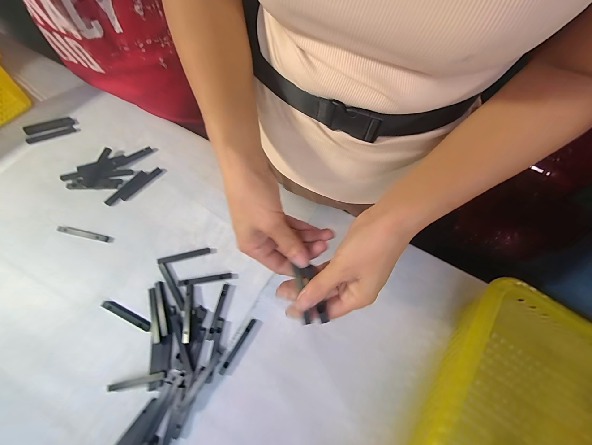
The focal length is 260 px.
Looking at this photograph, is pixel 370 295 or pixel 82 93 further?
pixel 82 93

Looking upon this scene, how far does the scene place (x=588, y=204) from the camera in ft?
2.508

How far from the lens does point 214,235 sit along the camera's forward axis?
402mm

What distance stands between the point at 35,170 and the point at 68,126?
9.3cm

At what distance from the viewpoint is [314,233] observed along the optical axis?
0.264m

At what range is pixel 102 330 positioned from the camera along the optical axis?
355 mm

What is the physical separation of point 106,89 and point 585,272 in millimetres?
818

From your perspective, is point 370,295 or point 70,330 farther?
point 70,330

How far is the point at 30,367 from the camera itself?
33.2 cm

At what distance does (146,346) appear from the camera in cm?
34.2

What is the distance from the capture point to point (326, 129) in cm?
26.6

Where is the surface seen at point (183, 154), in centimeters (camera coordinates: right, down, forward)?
(-19.7, -11.9, 44.9)

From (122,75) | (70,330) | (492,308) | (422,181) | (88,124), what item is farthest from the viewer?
(88,124)

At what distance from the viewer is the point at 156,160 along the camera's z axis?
443 millimetres

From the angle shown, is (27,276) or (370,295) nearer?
(370,295)

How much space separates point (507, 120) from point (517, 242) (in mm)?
889

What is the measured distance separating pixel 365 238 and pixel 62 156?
53.2cm

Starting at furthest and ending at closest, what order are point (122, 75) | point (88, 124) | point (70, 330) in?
point (88, 124) → point (122, 75) → point (70, 330)

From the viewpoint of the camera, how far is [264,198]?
9.09 inches

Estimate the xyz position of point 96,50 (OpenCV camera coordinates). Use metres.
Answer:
(-0.280, -0.241, 0.359)

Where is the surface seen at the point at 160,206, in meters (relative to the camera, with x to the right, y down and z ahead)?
(-0.224, -0.026, 0.421)

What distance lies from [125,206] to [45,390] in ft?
0.852

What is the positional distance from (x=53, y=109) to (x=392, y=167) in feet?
1.976
